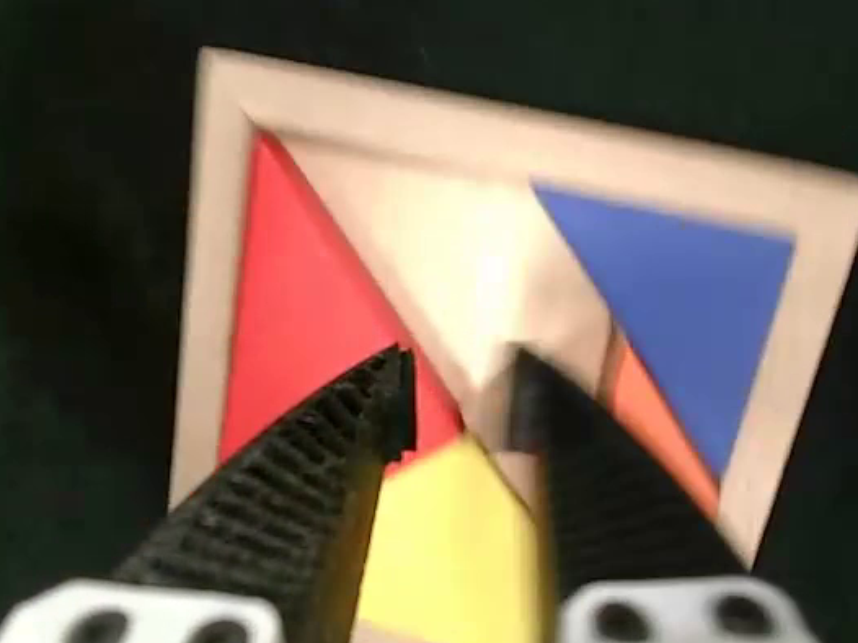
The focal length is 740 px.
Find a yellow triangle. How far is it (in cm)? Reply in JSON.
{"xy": [437, 542], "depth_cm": 16.6}
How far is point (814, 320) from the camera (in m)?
0.150
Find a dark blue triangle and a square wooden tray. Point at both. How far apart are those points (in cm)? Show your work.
Dark blue triangle: at (671, 274), depth ≈ 15.0 cm
Square wooden tray: at (524, 136), depth ≈ 14.7 cm
Gap in the image plane ≈ 4.1 cm
Depth gap = 15.0 − 14.7 = 0.3 cm
Distance = √(gap in the image plane² + depth gap²) = √(4.1² + 0.3²) = 4.1 cm
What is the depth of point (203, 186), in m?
0.154
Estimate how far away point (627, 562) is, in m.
0.085
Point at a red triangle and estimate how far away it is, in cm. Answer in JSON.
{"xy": [299, 299], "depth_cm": 15.6}
